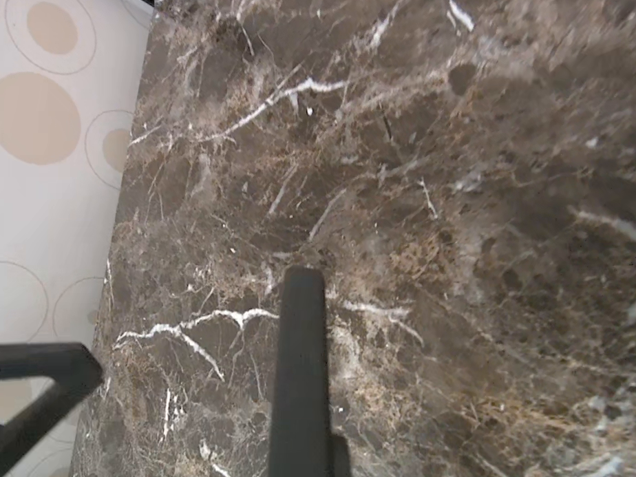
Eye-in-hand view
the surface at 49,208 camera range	23.6 in
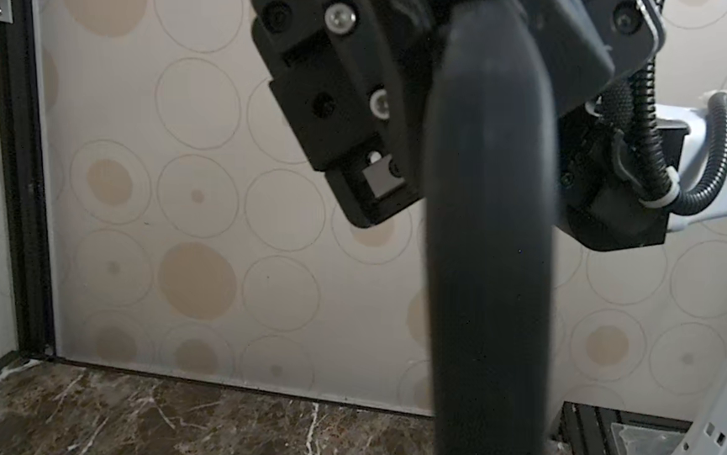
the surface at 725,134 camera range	9.9 in
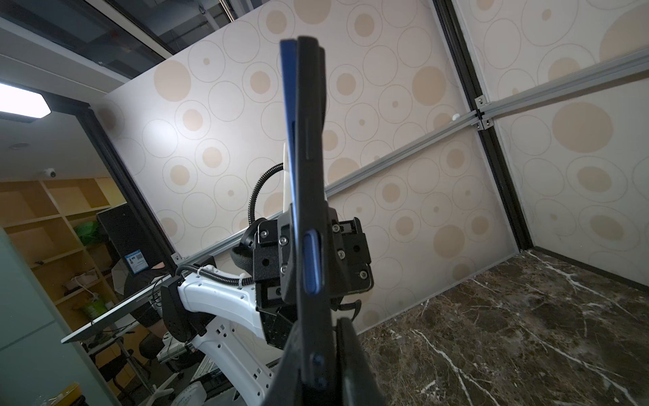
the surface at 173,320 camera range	14.7 in
